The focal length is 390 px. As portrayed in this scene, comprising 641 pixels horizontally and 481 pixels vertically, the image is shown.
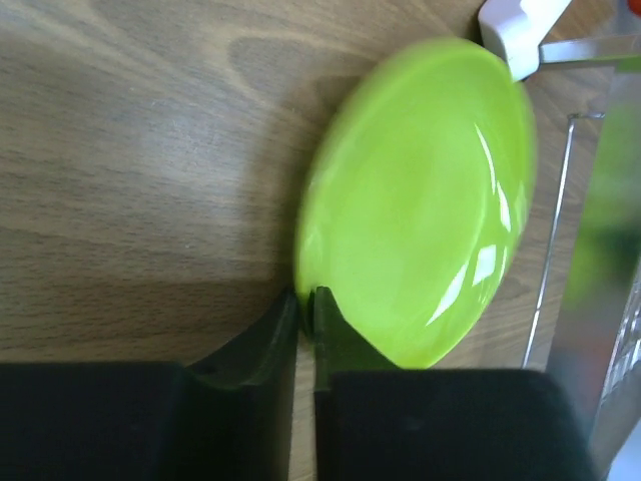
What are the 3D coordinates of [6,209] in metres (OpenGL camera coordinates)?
(-0.075, 0.008, -0.092)

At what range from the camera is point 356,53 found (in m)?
0.147

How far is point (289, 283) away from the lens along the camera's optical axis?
153 mm

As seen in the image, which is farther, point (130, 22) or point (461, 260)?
point (461, 260)

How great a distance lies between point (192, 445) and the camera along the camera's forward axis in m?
0.038

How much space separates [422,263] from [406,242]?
0.019 metres

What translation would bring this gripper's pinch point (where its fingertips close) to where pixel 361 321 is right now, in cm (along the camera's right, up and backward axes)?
(2.4, -1.6, -3.2)

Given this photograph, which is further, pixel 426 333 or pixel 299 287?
pixel 426 333

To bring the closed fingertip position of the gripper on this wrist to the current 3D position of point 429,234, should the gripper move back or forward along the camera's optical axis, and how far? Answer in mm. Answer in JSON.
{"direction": "forward", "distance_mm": 45}

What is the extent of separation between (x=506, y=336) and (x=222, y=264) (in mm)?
255

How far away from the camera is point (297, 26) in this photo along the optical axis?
0.129 meters

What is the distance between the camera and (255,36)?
0.120 metres

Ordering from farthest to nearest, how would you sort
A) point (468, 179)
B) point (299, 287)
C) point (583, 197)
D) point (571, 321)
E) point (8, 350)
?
point (583, 197)
point (571, 321)
point (468, 179)
point (299, 287)
point (8, 350)

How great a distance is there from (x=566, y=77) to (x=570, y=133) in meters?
0.043

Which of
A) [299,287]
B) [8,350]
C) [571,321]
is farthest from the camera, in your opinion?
[571,321]

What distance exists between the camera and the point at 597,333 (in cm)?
21.0

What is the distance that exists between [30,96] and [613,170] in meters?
0.238

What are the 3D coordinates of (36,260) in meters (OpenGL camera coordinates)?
(-0.072, -0.004, -0.098)

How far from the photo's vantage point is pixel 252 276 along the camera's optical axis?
5.54 inches

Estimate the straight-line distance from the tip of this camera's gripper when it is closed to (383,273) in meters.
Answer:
0.048

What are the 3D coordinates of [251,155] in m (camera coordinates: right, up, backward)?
(-0.023, 0.029, -0.129)

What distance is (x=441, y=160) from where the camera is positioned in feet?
0.601

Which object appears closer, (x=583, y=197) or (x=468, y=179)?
(x=468, y=179)

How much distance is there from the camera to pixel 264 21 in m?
0.121

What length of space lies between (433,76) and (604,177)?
116 mm

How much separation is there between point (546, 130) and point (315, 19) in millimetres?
202

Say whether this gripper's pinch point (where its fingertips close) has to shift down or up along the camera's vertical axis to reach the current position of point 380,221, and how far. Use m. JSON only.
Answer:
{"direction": "up", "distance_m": 0.029}
